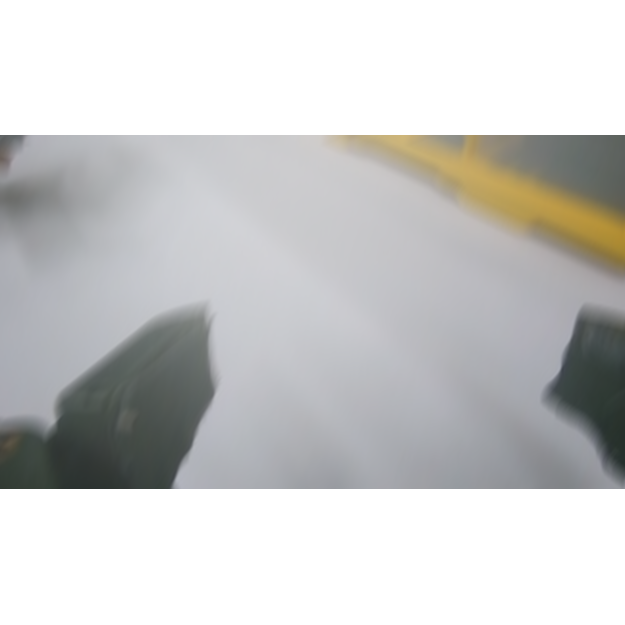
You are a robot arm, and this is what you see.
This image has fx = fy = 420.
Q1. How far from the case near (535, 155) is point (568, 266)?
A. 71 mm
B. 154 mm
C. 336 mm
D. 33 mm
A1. A. 71 mm

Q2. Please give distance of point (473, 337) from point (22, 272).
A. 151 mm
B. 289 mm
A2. B. 289 mm

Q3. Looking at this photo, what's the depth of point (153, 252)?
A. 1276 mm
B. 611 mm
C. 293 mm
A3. C. 293 mm

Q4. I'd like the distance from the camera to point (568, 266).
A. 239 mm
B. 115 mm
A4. A. 239 mm

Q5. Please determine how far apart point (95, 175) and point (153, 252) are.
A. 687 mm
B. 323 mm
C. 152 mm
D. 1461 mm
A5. C. 152 mm

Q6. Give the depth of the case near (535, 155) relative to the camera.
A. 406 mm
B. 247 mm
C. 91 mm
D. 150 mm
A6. B. 247 mm

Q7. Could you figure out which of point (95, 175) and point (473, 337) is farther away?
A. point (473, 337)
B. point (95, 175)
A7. B. point (95, 175)

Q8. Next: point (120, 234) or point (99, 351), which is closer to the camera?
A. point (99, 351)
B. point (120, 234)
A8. A. point (99, 351)

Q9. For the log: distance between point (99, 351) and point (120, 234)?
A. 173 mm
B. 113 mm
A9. B. 113 mm

